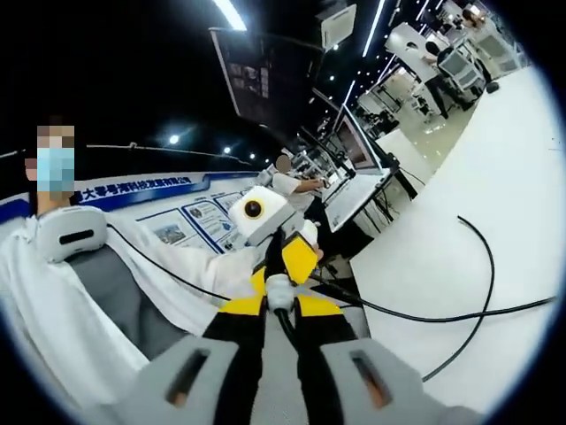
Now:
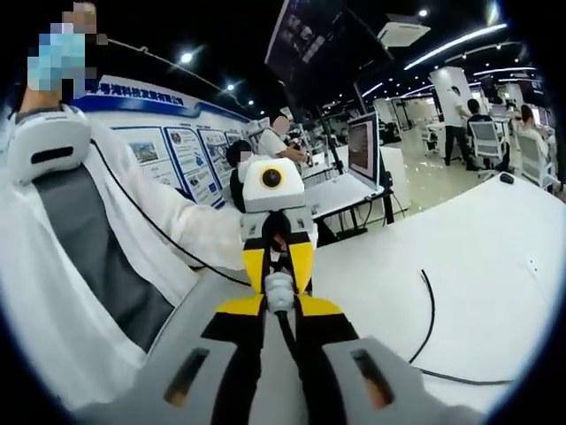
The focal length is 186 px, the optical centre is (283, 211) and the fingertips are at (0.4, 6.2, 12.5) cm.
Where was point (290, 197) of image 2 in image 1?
[277, 214]
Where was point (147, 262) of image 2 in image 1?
[181, 314]
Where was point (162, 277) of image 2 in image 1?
[197, 324]
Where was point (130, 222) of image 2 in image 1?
[158, 282]
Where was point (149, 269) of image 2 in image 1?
[184, 320]
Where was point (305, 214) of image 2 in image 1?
[296, 220]
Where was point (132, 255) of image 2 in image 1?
[165, 310]
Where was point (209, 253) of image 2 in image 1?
[237, 293]
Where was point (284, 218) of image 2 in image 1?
[282, 232]
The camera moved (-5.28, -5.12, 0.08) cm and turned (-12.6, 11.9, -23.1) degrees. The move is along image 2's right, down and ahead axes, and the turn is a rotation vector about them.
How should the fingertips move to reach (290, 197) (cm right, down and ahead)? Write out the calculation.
Same point in image 1: (277, 214)
Lens distortion: small
Without the rotation = (277, 214) rotated by (12.6, -11.9, 23.1) degrees = (246, 162)
Shift in x = 246 - 290 = -44 px
Pixels from centre = 246 - 283 = -37 px
Depth = (focal length × move right - pixels from centre × move ahead) / shift = (186 × (-5.28) - (-37) × 0.08) / (-44) = (-982.08 - (-2.96)) / (-44) = -979.12 / (-44) = 22.3 cm
Right of the camera = (x - centre x) × depth / focal length = (290 - 283) × 22.3 / 186 = 0.8 cm
Down from the camera = (y - centre y) × depth / focal length = (197 - 211) × 22.3 / 186 = -1.7 cm
Offset = (right, down, depth) - fingertips = (0.8, -1.7, 22.3) - (0.4, 6.2, 12.5) = (0.4, -7.9, 9.8) cm
Is that point where the fingertips would close? no
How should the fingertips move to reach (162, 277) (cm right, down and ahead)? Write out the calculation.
Same point in image 1: (197, 324)
Lens distortion: noticeable, but triangulation still works here
Without the rotation = (197, 324) rotated by (12.6, -11.9, 23.1) degrees = (122, 236)
Shift in y = 236 - 277 = -41 px
Pixels from centre = 236 - 211 = 25 px
Depth = (focal length × move down - pixels from centre × move ahead) / shift = (186 × (-5.12) - 25 × 0.08) / (-41) = (-952.32 - 2) / (-41) = -954.32 / (-41) = 23.3 cm
Right of the camera ≈ -18.9 cm
Down from the camera ≈ 10.3 cm
Offset = (right, down, depth) - fingertips = (-18.9, 10.3, 23.3) - (0.4, 6.2, 12.5) = (-19.3, 4.1, 10.8) cm
Is that point where the fingertips would close? no
